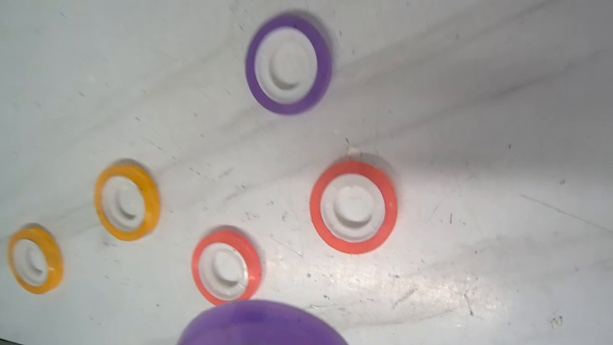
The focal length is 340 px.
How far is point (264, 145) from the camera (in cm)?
21.7
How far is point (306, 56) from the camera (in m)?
0.201
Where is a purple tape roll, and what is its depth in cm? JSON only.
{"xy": [287, 20], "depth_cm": 20.0}
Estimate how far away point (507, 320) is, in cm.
19.6
